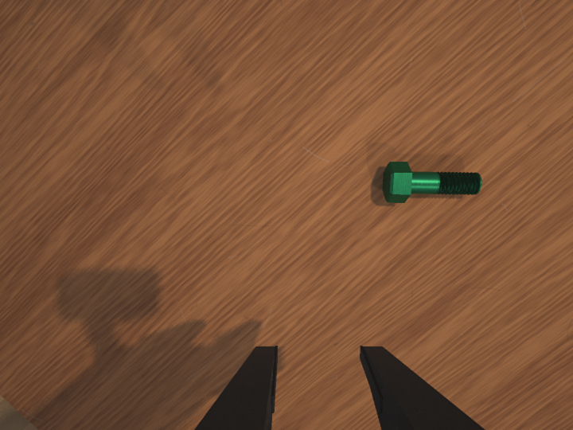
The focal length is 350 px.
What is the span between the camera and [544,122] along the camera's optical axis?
0.804 feet

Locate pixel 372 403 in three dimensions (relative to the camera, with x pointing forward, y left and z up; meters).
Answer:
(0.285, -0.071, -0.154)

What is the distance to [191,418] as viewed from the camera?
294 mm

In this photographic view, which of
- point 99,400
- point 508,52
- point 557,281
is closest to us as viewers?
point 508,52

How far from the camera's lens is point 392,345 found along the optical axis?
0.907ft

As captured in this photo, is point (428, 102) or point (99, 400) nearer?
point (428, 102)

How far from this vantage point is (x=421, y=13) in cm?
23.7

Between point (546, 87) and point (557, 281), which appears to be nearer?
point (546, 87)

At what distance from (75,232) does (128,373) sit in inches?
4.89

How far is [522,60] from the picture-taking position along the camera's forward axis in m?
0.239

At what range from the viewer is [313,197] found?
0.854ft

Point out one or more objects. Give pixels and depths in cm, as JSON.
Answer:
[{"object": "bolt", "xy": [426, 182], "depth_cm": 23.5}]

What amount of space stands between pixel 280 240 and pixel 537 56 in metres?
0.220

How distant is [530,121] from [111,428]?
0.411 m

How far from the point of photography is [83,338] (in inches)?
11.28

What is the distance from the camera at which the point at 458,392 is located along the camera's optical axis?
281 millimetres

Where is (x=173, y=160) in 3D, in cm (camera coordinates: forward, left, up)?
(26.0, 8.5, 4.1)

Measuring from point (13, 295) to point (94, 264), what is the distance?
2.95 inches
